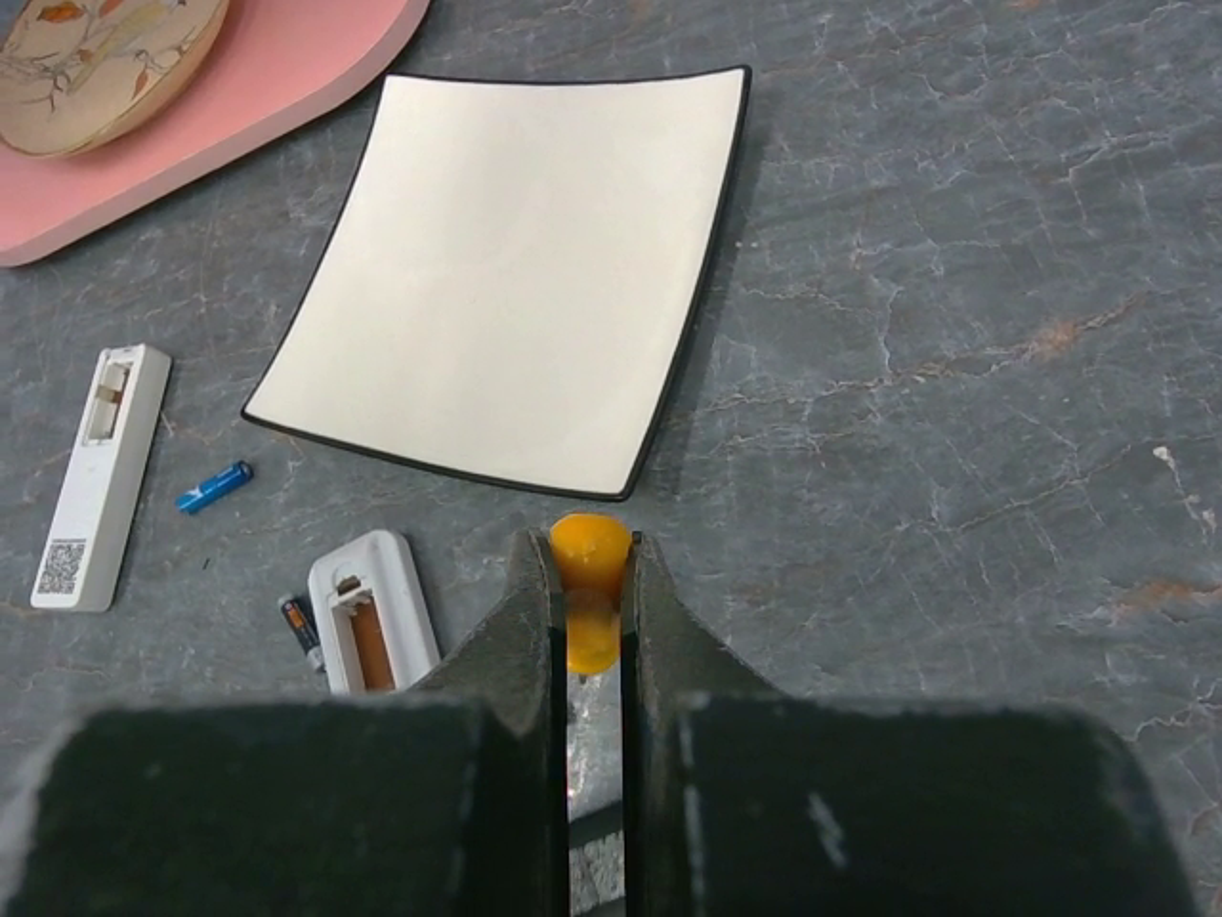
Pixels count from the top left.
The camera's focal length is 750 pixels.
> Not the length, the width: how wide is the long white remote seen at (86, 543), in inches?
1.6in.
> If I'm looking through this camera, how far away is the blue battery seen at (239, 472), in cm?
38.0cm.
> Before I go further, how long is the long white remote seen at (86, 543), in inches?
5.9in.
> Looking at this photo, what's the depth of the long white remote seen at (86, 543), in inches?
15.0in.
